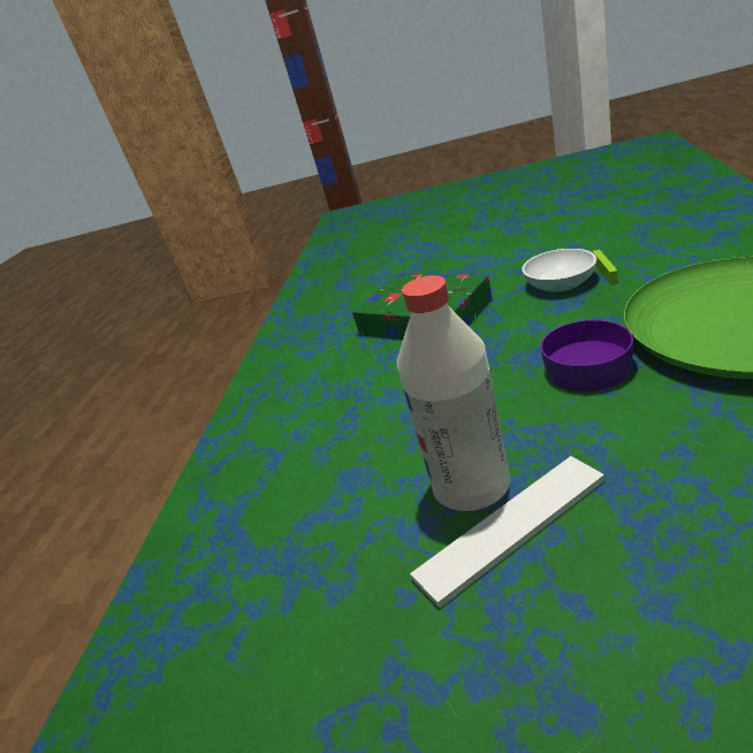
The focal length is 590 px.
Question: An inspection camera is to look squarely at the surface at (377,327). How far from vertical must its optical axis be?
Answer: 90 deg

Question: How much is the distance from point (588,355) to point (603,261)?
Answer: 19.8 cm

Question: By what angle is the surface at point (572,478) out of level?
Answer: 0 deg

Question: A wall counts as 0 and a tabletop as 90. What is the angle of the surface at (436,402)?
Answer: 0 deg

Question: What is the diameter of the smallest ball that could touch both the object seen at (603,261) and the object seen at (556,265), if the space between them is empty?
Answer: 0.9 cm

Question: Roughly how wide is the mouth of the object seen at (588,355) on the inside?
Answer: 8.1 cm

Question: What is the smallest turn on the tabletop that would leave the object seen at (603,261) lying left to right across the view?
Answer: 89 deg

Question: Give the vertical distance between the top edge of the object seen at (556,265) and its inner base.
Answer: 2.1 cm

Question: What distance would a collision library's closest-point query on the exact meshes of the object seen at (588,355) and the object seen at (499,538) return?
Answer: 9.6 cm

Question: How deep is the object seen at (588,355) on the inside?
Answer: 2.3 cm

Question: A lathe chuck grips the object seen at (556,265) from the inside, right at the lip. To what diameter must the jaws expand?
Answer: 8.3 cm

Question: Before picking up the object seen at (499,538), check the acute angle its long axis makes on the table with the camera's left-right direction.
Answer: 33 deg

